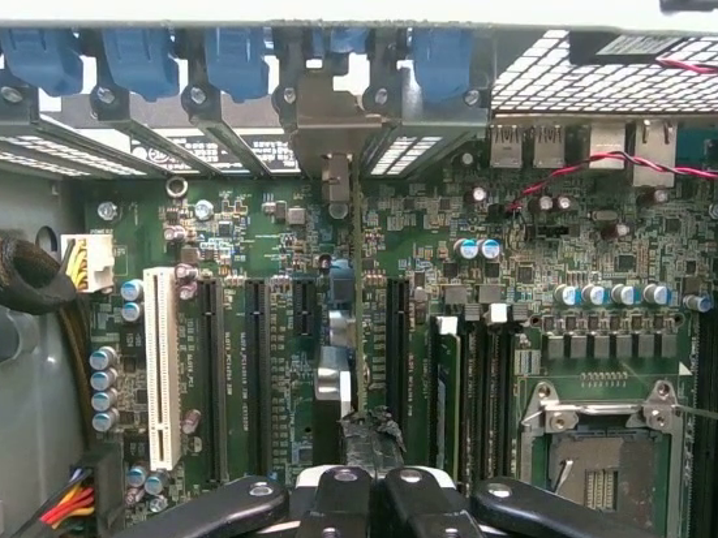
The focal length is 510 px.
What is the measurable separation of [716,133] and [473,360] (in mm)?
143

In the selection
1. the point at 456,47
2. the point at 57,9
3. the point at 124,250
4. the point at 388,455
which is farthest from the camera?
the point at 124,250

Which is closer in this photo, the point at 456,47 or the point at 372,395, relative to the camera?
the point at 456,47

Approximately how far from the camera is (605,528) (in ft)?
0.29

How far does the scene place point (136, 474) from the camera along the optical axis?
8.62 inches

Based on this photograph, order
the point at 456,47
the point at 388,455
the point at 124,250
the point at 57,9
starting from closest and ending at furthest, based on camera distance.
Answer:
the point at 57,9
the point at 456,47
the point at 388,455
the point at 124,250

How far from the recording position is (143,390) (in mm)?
223

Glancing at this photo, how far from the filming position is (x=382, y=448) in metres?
0.14

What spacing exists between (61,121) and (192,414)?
14.2 centimetres

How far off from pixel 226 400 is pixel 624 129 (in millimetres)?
199

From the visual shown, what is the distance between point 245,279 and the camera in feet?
0.73

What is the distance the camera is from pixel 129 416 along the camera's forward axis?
22.3 cm

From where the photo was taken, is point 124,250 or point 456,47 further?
point 124,250

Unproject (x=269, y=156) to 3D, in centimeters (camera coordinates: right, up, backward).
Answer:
(-3.7, 4.6, -20.9)

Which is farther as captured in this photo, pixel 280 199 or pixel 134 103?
pixel 280 199

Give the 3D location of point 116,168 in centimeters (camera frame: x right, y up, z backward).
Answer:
(-9.1, 3.8, -18.9)

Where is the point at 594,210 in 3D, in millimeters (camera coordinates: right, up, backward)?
(105, 26, -231)

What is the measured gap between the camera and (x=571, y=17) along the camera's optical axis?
0.08 metres

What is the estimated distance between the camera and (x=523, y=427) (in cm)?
23.3

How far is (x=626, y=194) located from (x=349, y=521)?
202 millimetres

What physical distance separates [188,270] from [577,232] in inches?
6.73

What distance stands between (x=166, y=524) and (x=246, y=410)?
14.3 centimetres

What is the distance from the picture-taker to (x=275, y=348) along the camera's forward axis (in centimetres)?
22.7
